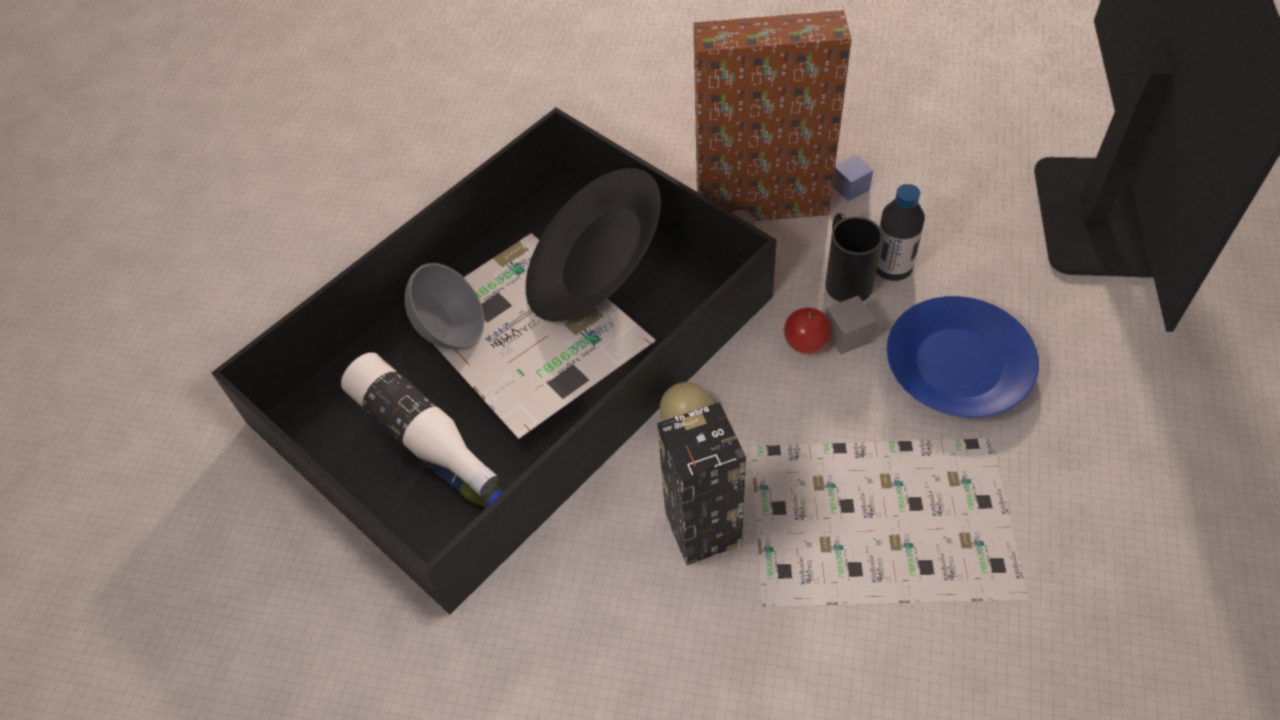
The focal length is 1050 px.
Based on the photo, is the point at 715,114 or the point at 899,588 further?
the point at 715,114

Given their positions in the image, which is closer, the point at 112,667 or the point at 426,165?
the point at 112,667

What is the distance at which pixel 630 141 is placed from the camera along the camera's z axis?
5.365ft

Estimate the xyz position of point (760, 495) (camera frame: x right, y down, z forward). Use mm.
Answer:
(146, 164, 1274)

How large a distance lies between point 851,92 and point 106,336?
1.17m

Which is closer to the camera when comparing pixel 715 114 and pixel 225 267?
pixel 715 114

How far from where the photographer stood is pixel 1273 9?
3.341ft

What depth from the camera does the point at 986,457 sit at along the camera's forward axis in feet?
4.22

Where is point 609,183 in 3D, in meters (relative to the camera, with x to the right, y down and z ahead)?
(-0.041, -0.239, 1.424)

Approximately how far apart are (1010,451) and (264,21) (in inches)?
56.88

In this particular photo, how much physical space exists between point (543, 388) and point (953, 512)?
51.5cm

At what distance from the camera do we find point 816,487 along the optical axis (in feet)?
4.19

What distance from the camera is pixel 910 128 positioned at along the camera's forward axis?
1615 mm

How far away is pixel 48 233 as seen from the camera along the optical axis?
62.89 inches

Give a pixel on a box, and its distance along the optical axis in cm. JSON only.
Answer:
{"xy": [770, 111], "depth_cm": 135.5}

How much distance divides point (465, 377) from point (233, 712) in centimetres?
46.7

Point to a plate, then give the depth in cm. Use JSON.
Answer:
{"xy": [592, 245], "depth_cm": 140.5}

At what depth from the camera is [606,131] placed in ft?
5.42

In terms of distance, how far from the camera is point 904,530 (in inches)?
48.71
